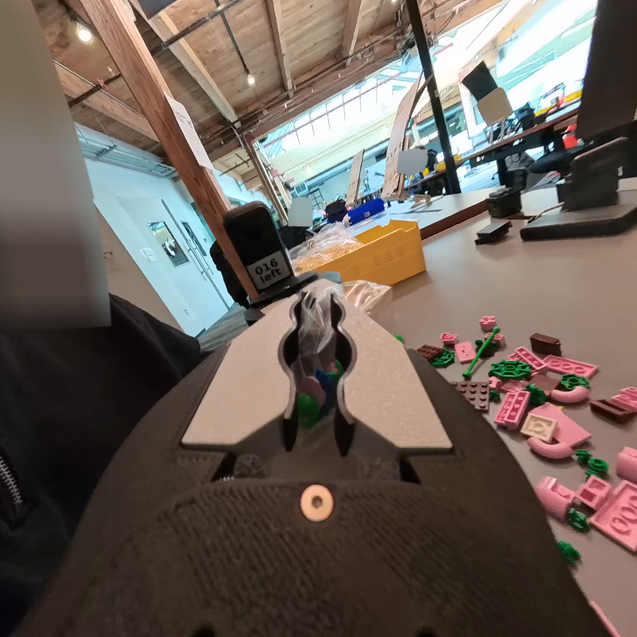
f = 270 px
Of the point at (295, 65) and the yellow bin near (375, 255), nearest the camera position is the yellow bin near (375, 255).
Along the camera's viewing axis, the point at (217, 331) is 4353 millimeters out.
The distance separating the yellow bin near (375, 255) and the monitor stand near (586, 213) is roughly 320 millimeters.
Along the camera's viewing axis, the monitor stand near (586, 213) is 408 millimeters out.
Depth-wise, the point at (141, 212) exceeds the bag near (317, 330) by 4041 millimeters.
The Euclidean distance from the point at (141, 212) to the point at (617, 326) measures 5252 millimeters.
Of the point at (112, 16) and the point at (149, 229), the camera is closer to the point at (112, 16).
